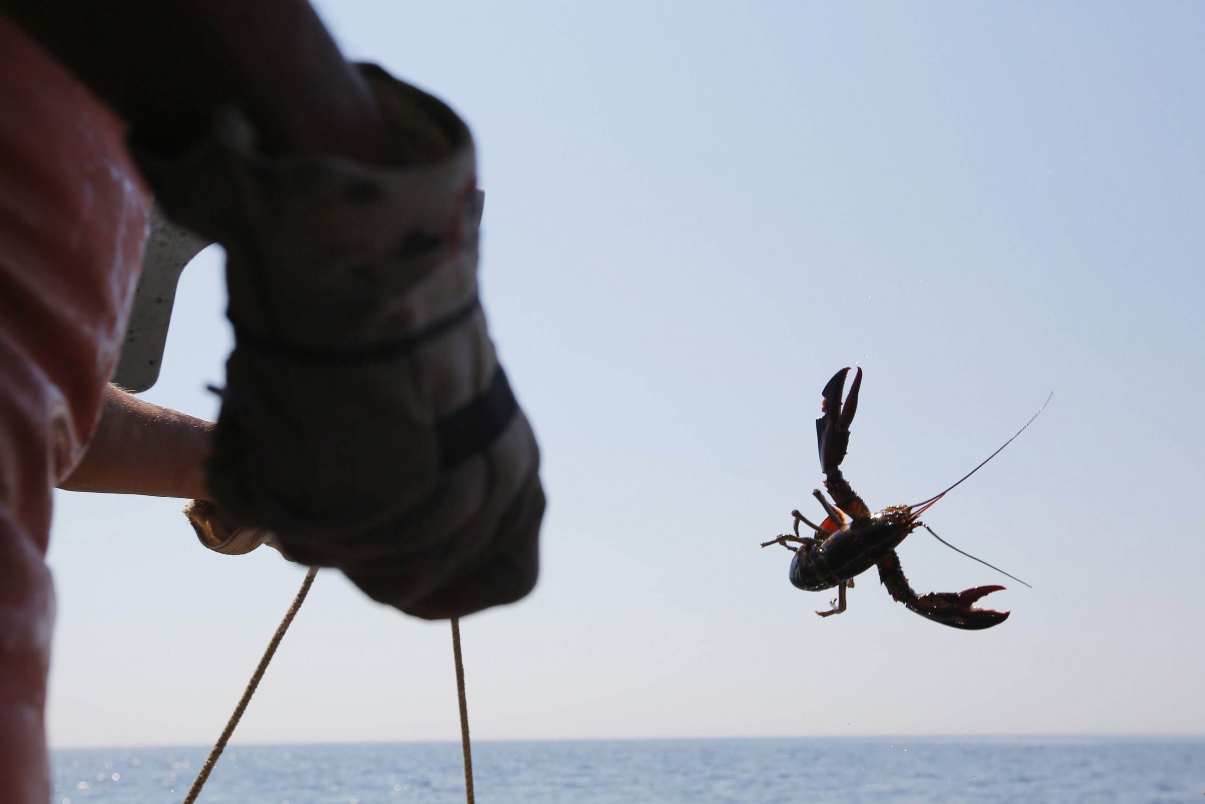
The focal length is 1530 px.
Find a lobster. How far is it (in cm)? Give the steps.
Location: (873, 532)
Edge pixels: (817, 418), (964, 628)
Span in pixels = √((964 − 817)² + (628 − 418)²) = 256 px
Actual span ≈ 23.0 cm
Distance from the camera = focal length × actual span / span in pixels = 1530 × 23.0 / 256 = 137.5 cm
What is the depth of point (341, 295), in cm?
52.9
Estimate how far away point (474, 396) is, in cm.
54.0
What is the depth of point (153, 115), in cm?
52.7
